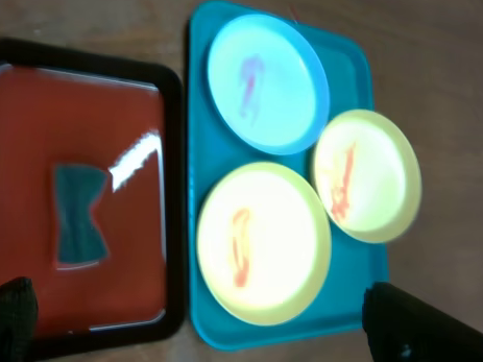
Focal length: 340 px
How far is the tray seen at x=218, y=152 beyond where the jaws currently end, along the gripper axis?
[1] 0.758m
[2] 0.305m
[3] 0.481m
2
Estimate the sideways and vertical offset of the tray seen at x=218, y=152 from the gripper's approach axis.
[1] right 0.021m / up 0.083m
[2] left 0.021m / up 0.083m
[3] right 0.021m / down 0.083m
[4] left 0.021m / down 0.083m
3
